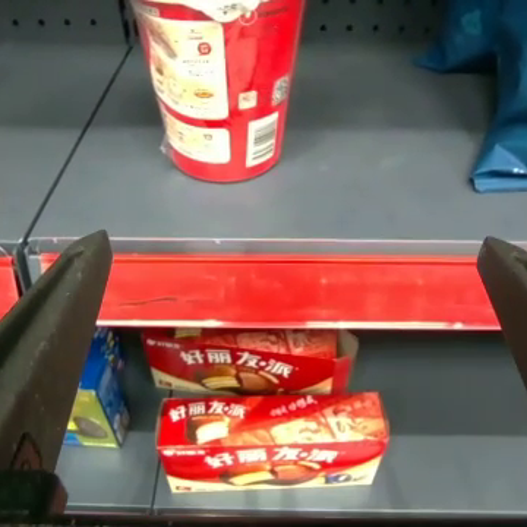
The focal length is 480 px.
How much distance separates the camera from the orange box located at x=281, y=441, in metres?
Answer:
About 0.512 m.
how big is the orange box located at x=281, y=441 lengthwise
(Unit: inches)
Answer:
Somewhere around 9.9 in.
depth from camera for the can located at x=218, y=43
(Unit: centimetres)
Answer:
Its depth is about 22.6 cm.
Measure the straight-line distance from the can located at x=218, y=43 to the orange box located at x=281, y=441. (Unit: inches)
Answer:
Straight line: 16.3 in.
